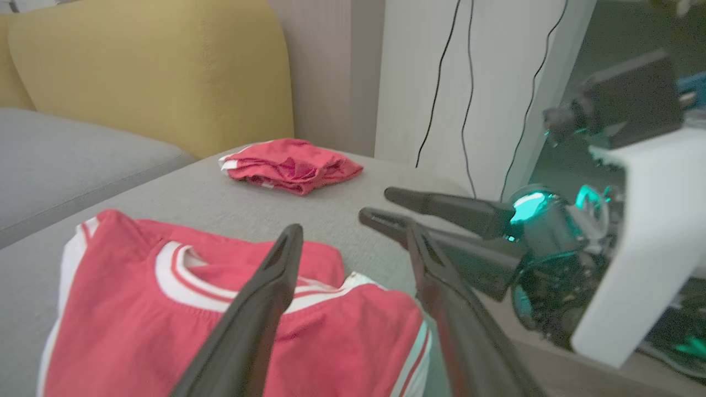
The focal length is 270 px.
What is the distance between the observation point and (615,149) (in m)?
0.099

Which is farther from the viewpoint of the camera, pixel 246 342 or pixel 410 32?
pixel 410 32

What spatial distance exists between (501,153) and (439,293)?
0.932 m

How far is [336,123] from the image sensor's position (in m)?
0.854

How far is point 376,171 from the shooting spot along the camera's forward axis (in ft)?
1.550

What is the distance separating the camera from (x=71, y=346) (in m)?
0.138

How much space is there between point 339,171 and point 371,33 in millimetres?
636

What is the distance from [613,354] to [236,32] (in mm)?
774

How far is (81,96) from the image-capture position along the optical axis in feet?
2.673

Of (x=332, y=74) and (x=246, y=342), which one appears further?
(x=332, y=74)

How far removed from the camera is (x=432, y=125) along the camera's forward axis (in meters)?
0.941

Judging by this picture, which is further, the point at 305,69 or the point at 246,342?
the point at 305,69

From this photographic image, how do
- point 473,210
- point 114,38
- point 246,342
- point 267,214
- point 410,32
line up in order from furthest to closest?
point 410,32
point 114,38
point 267,214
point 473,210
point 246,342

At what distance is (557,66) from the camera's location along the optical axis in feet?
2.271

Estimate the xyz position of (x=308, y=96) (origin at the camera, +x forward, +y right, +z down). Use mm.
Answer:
(839, -142, -358)

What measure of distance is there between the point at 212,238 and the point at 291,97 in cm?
67.3

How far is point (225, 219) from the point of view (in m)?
0.315

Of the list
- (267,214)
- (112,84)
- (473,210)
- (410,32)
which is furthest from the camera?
(410,32)

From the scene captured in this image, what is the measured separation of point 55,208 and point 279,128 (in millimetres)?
535

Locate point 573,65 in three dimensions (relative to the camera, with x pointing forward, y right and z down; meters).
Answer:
(0.672, 0.573, -0.376)

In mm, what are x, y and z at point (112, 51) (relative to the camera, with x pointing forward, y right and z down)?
(660, -623, -412)

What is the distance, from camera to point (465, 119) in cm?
88.0

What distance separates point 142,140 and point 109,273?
2.049 ft
